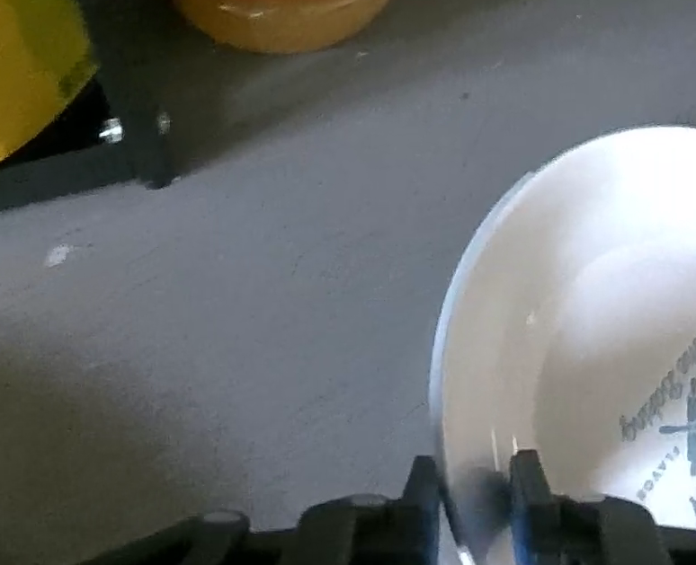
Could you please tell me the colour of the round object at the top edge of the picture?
It is orange.

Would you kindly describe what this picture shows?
A dark gripper is positioned at the rim of a white bowl with printed lettering inside, on a grey surface with a black frame, something yellow and a rounded orange object near the top.

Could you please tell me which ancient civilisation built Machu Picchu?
Machu Picchu was built by the Inca civilisation in the 15th century.

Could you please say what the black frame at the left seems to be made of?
It seems to be made of metal, though it could be a hard plastic.

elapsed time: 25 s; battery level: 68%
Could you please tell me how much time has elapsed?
25 seconds

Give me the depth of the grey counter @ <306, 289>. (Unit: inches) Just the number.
7.5

